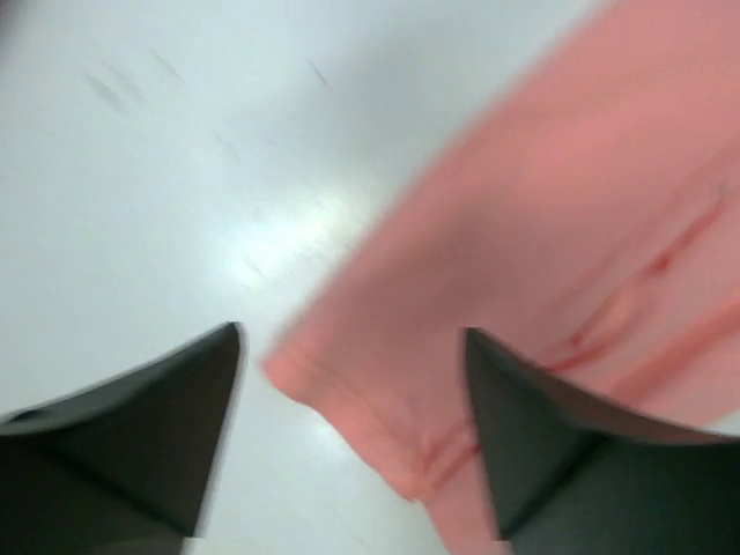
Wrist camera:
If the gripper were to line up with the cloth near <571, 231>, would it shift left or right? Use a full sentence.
Aligning the TCP with the cloth near <571, 231> requires a shift to the right.
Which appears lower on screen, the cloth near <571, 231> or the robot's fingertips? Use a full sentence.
The robot's fingertips are lower in the photo.
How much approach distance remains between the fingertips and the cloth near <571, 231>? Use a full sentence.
Along where the gripper points, the separation between its tips and the cloth near <571, 231> is 0.091 m.
